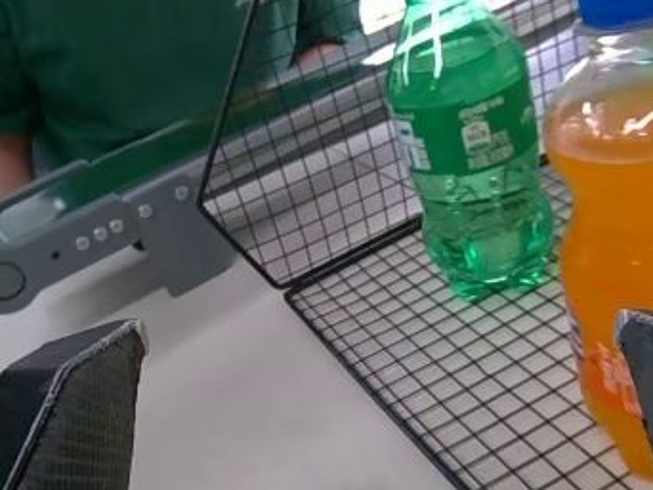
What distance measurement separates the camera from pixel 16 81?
2.911 ft

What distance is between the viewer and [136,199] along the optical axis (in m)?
0.43

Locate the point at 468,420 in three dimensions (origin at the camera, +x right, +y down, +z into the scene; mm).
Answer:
(55, 68, 290)

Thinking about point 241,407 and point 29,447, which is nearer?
point 29,447

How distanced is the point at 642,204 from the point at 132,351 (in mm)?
148

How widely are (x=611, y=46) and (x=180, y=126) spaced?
1.128ft

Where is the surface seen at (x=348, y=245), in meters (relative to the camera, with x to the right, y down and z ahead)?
(0.013, 0.000, 0.442)

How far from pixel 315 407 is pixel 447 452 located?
0.225 ft

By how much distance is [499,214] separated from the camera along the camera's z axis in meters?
0.33

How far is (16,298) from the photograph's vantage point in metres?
0.41

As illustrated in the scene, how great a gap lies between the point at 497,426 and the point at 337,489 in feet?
0.21

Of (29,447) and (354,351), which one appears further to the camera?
(354,351)

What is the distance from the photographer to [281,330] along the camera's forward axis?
1.270ft

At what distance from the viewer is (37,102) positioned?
921 mm

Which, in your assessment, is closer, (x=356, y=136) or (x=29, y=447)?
(x=29, y=447)

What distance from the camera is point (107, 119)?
91.4 centimetres

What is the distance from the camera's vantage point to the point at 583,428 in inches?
10.60

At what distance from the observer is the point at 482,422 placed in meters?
0.29

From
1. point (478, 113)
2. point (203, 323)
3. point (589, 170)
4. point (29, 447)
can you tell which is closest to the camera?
point (29, 447)

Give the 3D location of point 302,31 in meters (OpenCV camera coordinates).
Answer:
(-0.031, -0.274, 0.997)

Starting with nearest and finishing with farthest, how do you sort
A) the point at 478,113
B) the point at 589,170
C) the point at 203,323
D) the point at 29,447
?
the point at 29,447, the point at 589,170, the point at 478,113, the point at 203,323

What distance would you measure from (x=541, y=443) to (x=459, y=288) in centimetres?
10.8
